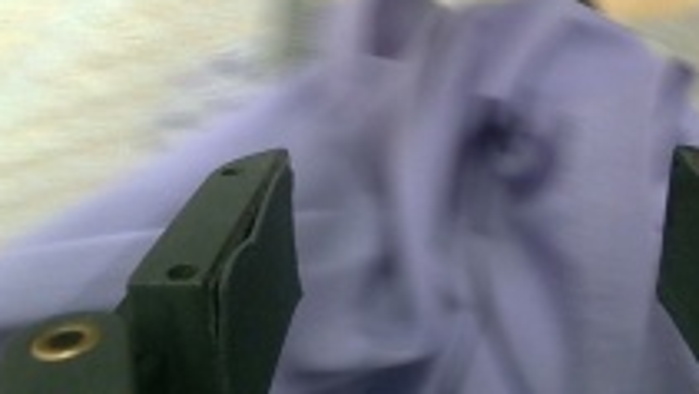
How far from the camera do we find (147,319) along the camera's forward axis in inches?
3.00

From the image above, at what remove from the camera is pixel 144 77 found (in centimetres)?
28.0

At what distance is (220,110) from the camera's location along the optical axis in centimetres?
27.3

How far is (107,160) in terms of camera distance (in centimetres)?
25.4

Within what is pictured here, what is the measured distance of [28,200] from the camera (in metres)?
0.241

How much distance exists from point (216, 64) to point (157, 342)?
22.4cm

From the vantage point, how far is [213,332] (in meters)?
0.076

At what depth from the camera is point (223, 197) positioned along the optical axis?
9.6 centimetres

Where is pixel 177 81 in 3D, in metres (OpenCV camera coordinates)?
(-0.065, -0.045, 0.280)

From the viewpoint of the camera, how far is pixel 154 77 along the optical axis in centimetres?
28.0

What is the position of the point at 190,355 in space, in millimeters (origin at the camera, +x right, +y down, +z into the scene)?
(-16, 16, 77)

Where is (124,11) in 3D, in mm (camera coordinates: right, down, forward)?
(-92, -76, 299)

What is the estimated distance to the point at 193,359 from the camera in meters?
0.077

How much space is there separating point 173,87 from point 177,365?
21.5cm
